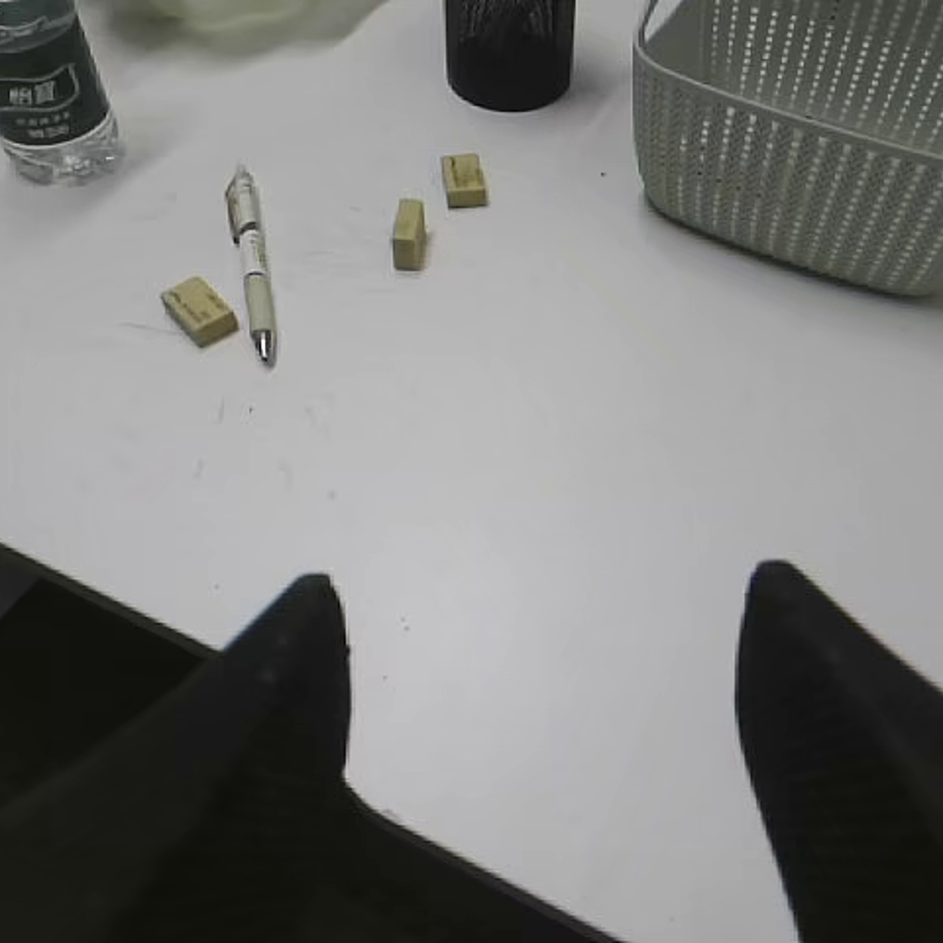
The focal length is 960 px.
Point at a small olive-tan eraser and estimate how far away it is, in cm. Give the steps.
Location: (411, 224)
Edge pixels: (409, 199), (409, 270)
Apparent span = 270 - 199 = 71 px
True span ≈ 3.6 cm
Depth = focal length · true span / apparent span = 960 · 3.6 / 71 = 48.7 cm
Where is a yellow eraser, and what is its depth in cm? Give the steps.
Location: (197, 309)
Edge pixels: (177, 286), (224, 337)
Apparent span = √((224 - 177)² + (337 - 286)²) = 69 px
True span ≈ 3.5 cm
Depth = focal length · true span / apparent span = 960 · 3.5 / 69 = 48.7 cm
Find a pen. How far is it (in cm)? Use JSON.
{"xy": [242, 195], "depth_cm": 51.1}
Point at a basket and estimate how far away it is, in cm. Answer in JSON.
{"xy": [857, 142], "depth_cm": 42.4}
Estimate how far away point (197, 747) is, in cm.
8.0
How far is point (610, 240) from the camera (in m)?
0.511
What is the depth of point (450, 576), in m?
0.380
